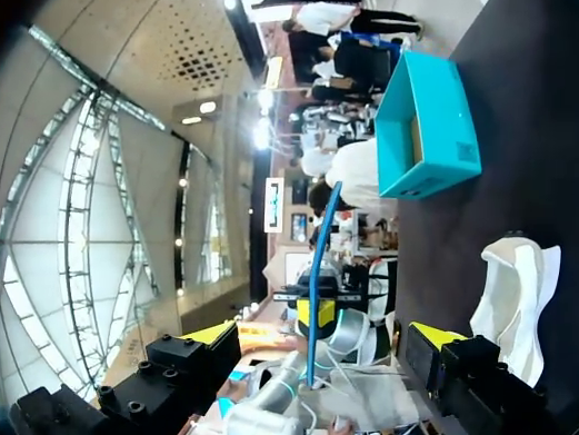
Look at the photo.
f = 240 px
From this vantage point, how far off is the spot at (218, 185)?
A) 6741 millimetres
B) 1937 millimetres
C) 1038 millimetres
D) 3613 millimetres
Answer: A
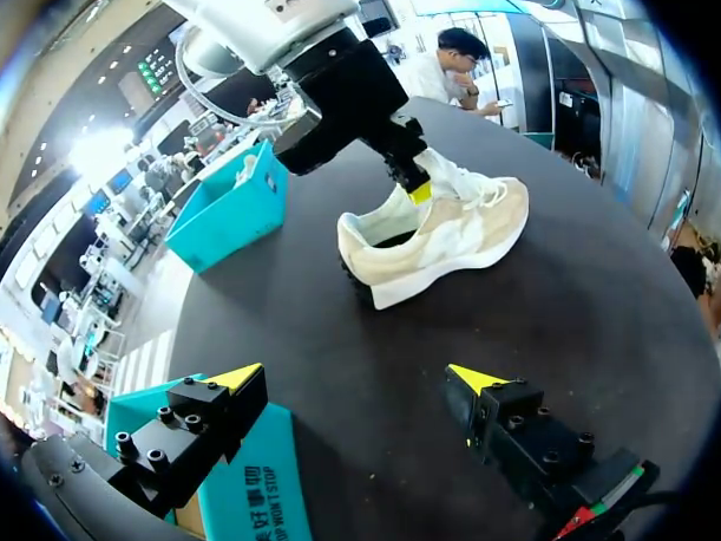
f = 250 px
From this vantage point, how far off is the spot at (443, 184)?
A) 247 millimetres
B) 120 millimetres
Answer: A
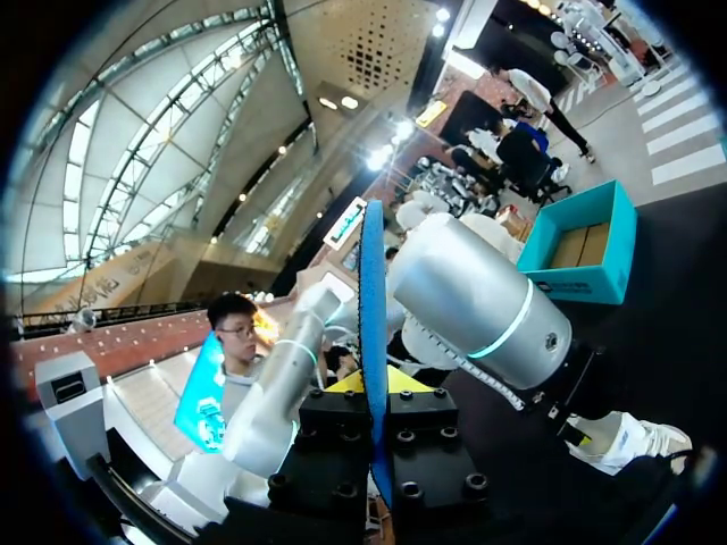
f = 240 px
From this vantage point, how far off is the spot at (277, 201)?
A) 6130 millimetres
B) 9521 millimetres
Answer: A
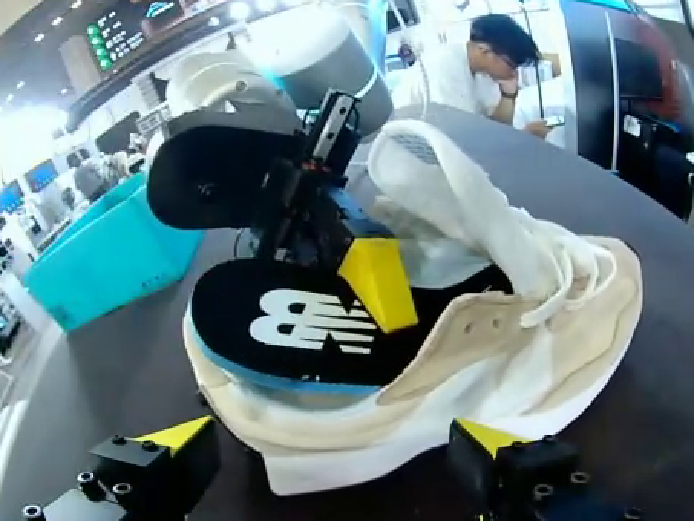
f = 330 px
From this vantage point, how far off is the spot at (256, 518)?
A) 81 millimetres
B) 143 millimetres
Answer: B
